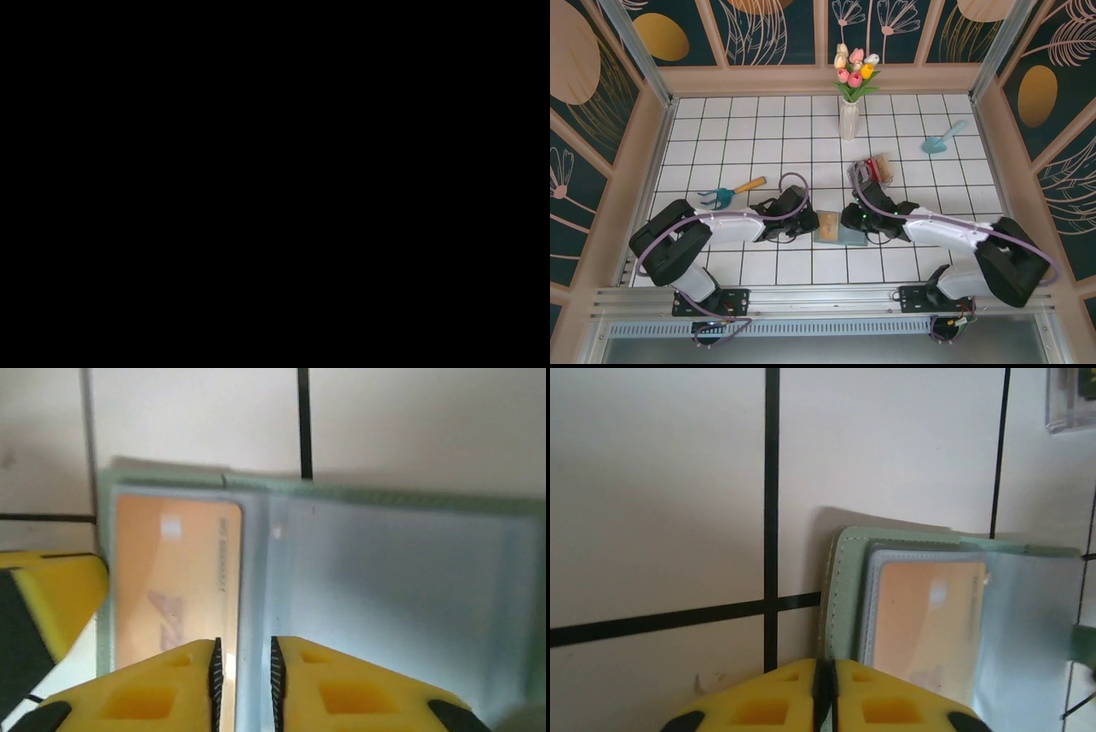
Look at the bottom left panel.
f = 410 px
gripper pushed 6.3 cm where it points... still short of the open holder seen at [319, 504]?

nope

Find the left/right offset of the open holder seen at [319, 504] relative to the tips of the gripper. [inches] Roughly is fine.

right by 1 in

